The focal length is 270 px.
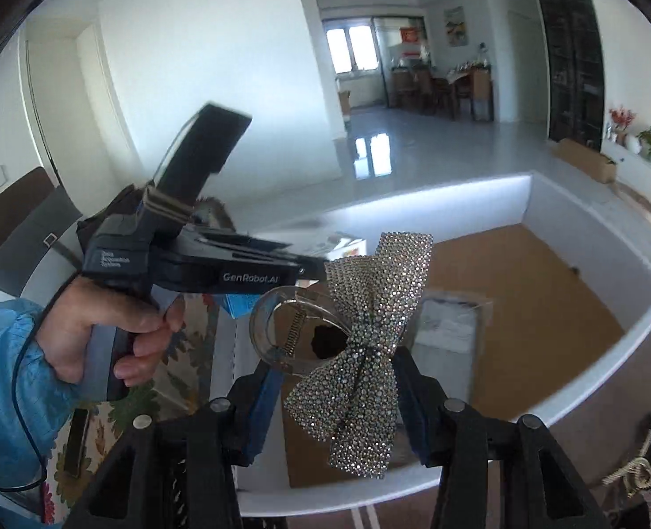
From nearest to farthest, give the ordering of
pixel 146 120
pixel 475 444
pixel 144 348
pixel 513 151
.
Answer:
pixel 475 444, pixel 144 348, pixel 146 120, pixel 513 151

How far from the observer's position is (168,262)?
0.416 feet

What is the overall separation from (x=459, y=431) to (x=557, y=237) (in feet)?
1.373

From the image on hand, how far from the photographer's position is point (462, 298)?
1.002ft

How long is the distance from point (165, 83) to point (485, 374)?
83.55 inches

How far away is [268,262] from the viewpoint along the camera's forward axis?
158mm

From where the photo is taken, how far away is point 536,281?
11.49 inches

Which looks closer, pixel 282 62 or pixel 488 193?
pixel 488 193

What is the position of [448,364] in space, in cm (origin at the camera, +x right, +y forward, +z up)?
(12.5, 24.4, -10.0)

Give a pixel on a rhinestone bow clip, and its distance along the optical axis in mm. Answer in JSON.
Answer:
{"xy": [366, 333], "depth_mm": 111}

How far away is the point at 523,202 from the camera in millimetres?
366

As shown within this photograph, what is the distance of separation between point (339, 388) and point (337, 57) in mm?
4950

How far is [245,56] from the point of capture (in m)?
1.336

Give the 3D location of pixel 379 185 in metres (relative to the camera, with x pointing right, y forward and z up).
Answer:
(0.371, 1.817, 0.551)

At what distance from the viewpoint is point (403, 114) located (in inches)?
144.86

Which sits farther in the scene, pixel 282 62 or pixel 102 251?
pixel 282 62

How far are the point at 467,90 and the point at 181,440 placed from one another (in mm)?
4341

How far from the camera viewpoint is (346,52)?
11.607 ft
